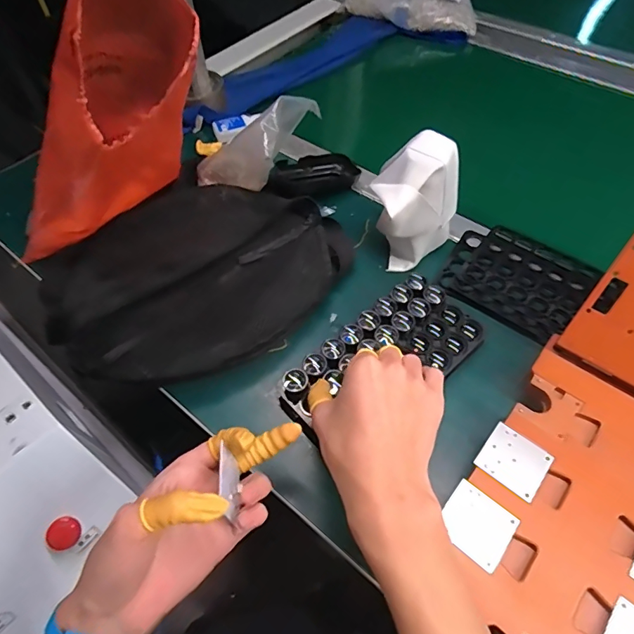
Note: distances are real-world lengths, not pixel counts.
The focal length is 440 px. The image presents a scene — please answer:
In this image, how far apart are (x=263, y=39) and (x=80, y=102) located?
613 mm

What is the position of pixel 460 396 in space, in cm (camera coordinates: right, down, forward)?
(13.7, 7.6, 42.0)

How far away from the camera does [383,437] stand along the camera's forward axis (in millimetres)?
286

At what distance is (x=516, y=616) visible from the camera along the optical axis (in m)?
0.293

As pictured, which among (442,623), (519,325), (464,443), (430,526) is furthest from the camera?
(519,325)

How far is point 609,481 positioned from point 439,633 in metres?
0.198

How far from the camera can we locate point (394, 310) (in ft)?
1.420

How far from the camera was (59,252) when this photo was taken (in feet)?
1.623

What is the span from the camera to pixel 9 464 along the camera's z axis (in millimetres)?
412

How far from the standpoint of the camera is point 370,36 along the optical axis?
812 mm

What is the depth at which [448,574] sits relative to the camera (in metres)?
0.250

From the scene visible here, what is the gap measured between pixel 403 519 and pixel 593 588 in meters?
0.160

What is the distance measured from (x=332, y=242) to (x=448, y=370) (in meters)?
0.190

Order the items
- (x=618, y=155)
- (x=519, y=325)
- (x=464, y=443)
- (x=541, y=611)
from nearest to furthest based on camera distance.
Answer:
1. (x=541, y=611)
2. (x=464, y=443)
3. (x=519, y=325)
4. (x=618, y=155)

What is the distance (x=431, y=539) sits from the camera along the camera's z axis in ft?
0.845

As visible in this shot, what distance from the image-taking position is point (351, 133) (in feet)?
3.949

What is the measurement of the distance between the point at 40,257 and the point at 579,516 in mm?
588

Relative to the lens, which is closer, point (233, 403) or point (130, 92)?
point (233, 403)

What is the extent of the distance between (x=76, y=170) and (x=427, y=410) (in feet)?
1.146

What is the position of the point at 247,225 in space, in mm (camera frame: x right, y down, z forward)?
(-77, -102, 492)

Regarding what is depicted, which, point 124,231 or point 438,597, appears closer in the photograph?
point 438,597

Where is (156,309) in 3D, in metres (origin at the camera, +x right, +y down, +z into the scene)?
(-0.165, -0.008, 0.453)

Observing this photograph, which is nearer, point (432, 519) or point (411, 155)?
point (432, 519)
